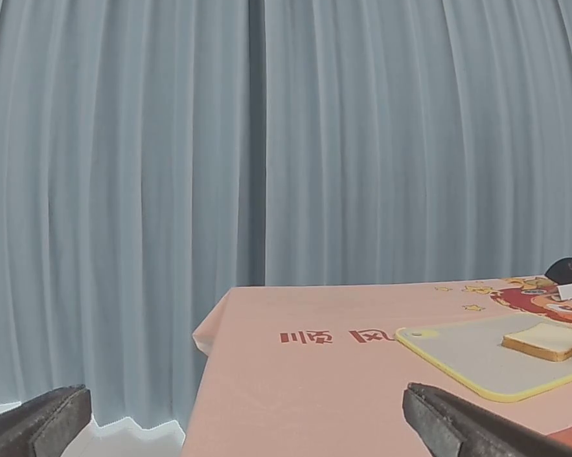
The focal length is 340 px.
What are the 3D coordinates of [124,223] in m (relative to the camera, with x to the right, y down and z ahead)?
(-0.599, -0.018, 1.160)

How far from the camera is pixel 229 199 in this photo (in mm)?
1153

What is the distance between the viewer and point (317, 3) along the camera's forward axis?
3.849ft

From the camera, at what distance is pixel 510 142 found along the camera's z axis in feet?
4.243

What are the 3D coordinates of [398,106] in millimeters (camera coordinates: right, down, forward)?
(439, -463, 1240)

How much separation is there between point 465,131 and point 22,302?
1936 mm

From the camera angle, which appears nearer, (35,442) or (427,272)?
(35,442)

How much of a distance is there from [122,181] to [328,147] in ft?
2.524

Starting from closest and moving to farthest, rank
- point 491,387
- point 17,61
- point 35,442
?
1. point 35,442
2. point 491,387
3. point 17,61

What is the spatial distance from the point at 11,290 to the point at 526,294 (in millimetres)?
1689

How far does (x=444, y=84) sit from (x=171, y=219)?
3.917 feet

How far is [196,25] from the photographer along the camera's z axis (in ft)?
3.728

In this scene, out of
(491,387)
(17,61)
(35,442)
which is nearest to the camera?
(35,442)

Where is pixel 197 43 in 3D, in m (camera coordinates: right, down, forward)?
(-0.315, -0.700, 1.141)

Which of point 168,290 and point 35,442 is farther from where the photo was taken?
point 168,290

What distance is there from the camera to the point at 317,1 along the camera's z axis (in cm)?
117.3

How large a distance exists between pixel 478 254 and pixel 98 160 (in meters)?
1.542

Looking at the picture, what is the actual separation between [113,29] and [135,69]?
8.85 inches

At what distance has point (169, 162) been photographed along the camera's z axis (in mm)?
1160

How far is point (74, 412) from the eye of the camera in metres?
0.080

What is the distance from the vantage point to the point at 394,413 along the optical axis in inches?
9.44

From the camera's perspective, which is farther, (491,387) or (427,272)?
(427,272)

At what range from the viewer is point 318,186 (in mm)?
1204
